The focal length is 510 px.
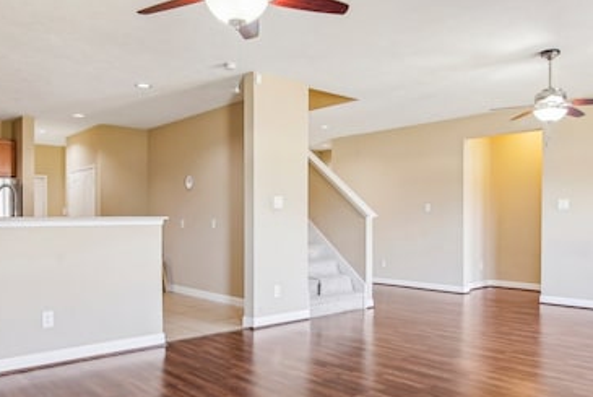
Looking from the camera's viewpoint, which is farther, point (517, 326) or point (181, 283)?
point (181, 283)

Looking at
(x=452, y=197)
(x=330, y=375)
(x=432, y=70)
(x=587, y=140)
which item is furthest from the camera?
(x=452, y=197)

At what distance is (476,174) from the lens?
26.7 feet

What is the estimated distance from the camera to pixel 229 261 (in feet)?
22.1

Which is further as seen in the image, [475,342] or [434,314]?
[434,314]

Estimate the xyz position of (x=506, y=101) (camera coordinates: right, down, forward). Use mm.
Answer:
(2721, -1252, 6774)

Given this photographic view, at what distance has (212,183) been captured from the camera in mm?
7050

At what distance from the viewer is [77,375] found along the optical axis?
3.76 m

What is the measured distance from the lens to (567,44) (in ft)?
14.9

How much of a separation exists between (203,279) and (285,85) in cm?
308

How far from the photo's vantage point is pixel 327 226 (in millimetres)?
7411

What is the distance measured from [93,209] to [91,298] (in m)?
4.59

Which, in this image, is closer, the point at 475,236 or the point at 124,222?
the point at 124,222

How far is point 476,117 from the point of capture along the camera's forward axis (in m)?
7.64

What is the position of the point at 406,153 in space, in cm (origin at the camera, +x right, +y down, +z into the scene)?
(182, -73, 858)

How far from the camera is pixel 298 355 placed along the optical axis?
427cm

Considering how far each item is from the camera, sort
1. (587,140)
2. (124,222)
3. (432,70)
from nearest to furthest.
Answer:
(124,222) < (432,70) < (587,140)

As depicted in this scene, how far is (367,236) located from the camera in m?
6.79

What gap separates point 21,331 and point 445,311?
15.2ft

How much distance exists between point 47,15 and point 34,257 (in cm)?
183

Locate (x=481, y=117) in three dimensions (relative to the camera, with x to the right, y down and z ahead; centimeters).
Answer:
(270, -117, 758)

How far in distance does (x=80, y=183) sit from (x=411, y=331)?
21.1ft

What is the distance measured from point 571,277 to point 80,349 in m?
5.82
